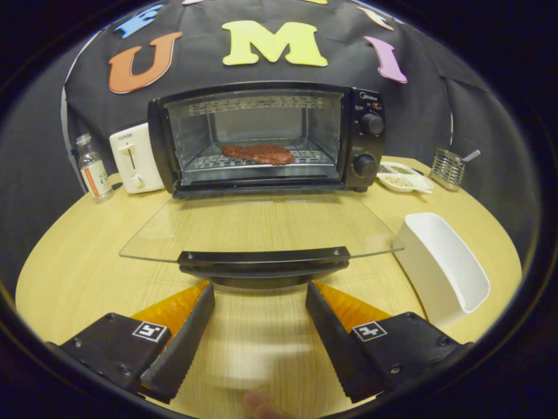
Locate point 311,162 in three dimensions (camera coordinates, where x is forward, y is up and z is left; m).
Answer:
(0.304, 0.090, -0.055)

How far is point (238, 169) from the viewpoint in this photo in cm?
29.5

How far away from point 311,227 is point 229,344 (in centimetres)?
17.8

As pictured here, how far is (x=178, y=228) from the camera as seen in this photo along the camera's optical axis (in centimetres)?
22.8

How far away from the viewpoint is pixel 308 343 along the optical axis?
0.107 m

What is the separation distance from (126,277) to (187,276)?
8.2 cm

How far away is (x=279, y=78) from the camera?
1.502 ft

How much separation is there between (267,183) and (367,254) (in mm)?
182

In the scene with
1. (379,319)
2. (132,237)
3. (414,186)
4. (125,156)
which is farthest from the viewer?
(414,186)

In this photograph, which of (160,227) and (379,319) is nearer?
(379,319)

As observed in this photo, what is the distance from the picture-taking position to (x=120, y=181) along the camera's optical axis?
0.394 m

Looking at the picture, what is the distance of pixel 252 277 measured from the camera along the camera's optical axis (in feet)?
0.419

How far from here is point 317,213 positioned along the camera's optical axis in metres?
0.261

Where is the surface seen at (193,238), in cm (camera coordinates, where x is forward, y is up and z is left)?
(21.2, -4.1, 10.5)

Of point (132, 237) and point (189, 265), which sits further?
point (132, 237)

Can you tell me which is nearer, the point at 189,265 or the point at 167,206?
the point at 189,265

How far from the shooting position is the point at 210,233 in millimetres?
221

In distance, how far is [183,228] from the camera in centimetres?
22.7

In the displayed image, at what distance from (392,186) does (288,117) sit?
29.9 centimetres

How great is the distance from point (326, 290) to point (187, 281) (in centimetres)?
13.0

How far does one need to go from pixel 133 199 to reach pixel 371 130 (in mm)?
449

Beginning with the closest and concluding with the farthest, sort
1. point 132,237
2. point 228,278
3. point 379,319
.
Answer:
point 379,319 → point 228,278 → point 132,237

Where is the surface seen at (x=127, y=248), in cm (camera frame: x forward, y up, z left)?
(18.3, -6.0, 20.0)
